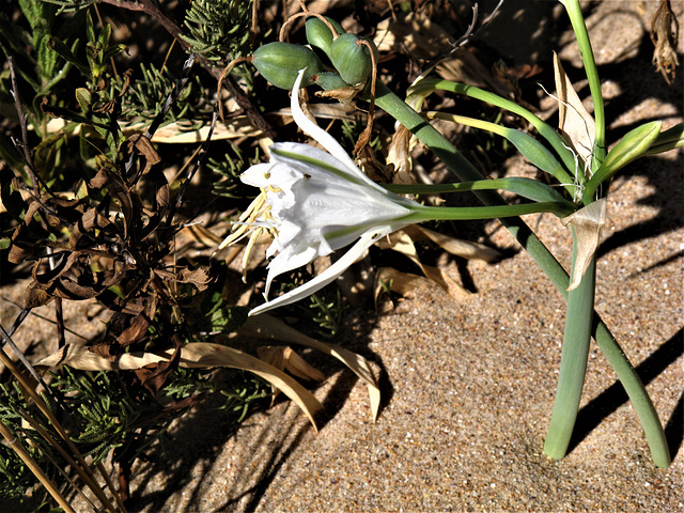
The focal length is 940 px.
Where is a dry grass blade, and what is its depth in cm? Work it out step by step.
Position in the image: (189, 359)
Endpoints: (42, 359), (317, 400)
Span in the image = √((317 - 42)² + (400 - 359)²) = 278 px
Physical span ≈ 13.8 cm
Depth = focal length × physical span / span in the image = 940 × 13.8 / 278 = 46.7 cm
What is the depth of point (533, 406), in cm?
48.7
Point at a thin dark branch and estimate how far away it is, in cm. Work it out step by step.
Position in the image: (24, 131)
Endpoints: (10, 56), (39, 199)
Span in the image = √((39 - 10)² + (199 - 56)²) = 146 px
Physical span ≈ 6.7 cm
Depth = focal length × physical span / span in the image = 940 × 6.7 / 146 = 43.1 cm
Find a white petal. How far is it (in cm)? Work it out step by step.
Position in the image: (328, 271)
Endpoints: (249, 314), (393, 227)
Span in the image = √((393 - 249)² + (314 - 227)²) = 168 px
Physical span ≈ 6.0 cm
Depth = focal length × physical span / span in the image = 940 × 6.0 / 168 = 33.6 cm
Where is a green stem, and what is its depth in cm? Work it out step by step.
Position in the image: (542, 262)
Endpoints: (385, 86), (667, 464)
Span in the image = √((667 - 385)² + (464 - 86)²) = 472 px
Physical span ≈ 19.9 cm
Depth = focal length × physical span / span in the image = 940 × 19.9 / 472 = 39.6 cm
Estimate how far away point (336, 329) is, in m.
0.55
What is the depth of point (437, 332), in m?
0.54
